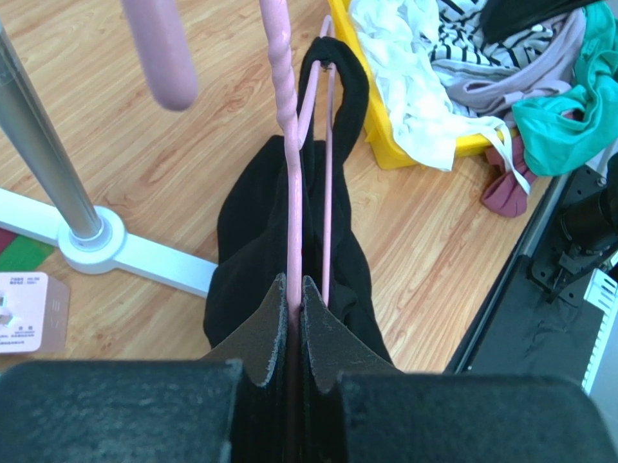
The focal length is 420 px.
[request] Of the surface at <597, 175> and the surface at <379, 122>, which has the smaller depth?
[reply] That's the surface at <379, 122>.
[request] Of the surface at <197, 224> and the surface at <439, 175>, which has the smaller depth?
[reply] That's the surface at <197, 224>.
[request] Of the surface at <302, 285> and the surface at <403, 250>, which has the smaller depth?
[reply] That's the surface at <302, 285>.
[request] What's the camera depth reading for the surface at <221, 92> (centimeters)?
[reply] Looks like 48.4 cm.
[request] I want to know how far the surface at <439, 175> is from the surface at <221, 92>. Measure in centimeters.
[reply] Roughly 27.9 cm in a straight line.
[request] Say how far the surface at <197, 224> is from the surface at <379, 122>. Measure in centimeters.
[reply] Roughly 21.7 cm in a straight line.
